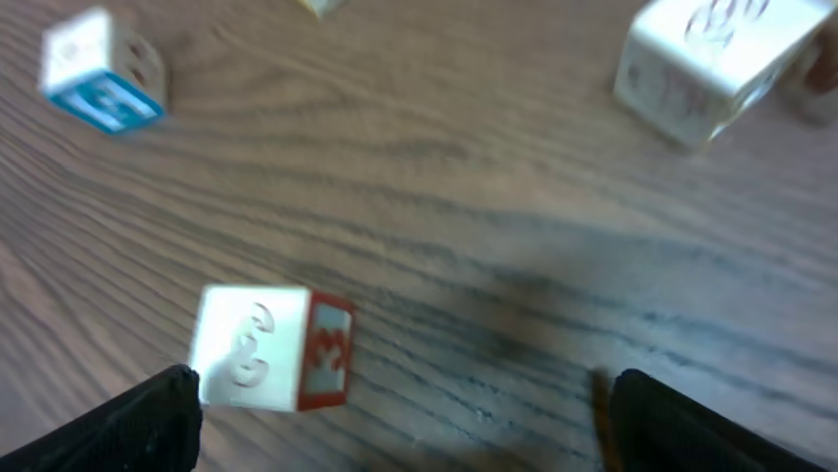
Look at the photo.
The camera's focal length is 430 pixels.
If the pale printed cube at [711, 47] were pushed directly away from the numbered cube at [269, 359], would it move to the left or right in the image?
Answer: Right
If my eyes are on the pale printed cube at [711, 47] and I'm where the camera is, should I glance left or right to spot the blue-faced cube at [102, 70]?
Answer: Left
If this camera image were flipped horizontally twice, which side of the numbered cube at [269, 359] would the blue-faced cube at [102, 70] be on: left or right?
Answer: Left
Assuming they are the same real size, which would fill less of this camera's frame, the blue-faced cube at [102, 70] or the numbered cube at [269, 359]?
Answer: The blue-faced cube
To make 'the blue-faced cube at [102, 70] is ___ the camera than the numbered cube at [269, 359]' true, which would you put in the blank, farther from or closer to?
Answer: Farther from
